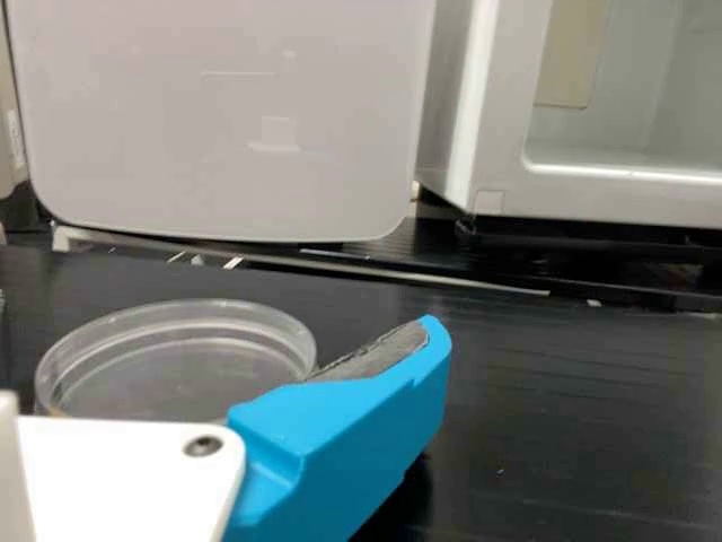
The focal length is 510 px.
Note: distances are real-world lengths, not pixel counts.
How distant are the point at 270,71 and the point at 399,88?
8.9 centimetres

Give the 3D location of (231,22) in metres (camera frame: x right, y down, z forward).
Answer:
(-0.084, -0.162, 0.335)

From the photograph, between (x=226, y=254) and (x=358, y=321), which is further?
(x=226, y=254)

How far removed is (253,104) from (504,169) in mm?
179

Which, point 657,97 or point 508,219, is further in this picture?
point 657,97

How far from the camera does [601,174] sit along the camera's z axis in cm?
35.0

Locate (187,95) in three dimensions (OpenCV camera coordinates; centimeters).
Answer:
(-12.0, -12.1, 35.4)

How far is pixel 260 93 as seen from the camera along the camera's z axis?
1.155ft

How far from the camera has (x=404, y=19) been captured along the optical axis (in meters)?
0.334

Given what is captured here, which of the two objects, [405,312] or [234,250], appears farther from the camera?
[234,250]

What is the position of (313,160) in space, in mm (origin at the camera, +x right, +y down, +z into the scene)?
(-35, -79, 369)

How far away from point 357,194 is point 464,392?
0.205 meters

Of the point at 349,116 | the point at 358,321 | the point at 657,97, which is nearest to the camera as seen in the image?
the point at 358,321

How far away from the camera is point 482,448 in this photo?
0.589 feet

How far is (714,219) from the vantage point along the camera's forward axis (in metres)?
0.357

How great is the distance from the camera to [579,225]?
0.367 meters

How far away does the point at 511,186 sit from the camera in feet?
1.153

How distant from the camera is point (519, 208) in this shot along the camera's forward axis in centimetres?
35.6

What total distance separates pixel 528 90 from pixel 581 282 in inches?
5.47

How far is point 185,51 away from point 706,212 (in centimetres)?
37.4

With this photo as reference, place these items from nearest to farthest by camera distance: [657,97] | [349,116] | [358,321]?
[358,321] → [349,116] → [657,97]

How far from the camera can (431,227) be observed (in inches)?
18.20

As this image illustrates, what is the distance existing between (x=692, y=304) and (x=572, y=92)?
0.349 metres
